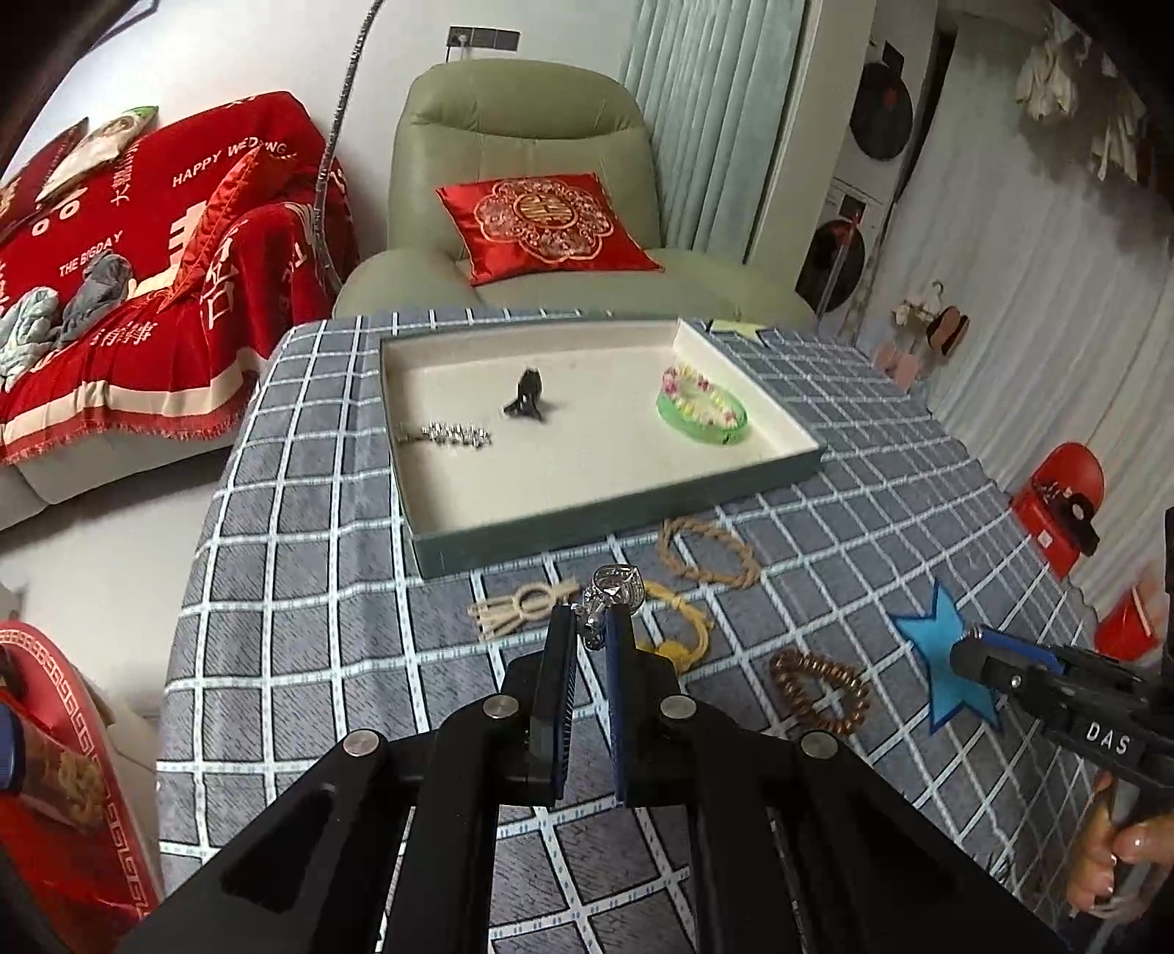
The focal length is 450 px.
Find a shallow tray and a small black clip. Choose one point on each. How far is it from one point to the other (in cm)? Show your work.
Shallow tray: pixel (617, 514), depth: about 24.3 cm
Small black clip: pixel (527, 397), depth: about 30.4 cm
Gap in the image plane: about 9.8 cm
Depth gap = 30.4 - 24.3 = 6.1 cm
Straight-line distance = sqrt(gap in the image plane^2 + depth gap^2) = sqrt(9.8^2 + 6.1^2) = 11.5 cm
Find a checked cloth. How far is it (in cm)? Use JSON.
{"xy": [309, 558], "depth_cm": 21.1}
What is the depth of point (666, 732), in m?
0.074
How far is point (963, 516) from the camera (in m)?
0.340
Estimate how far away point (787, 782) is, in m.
0.062
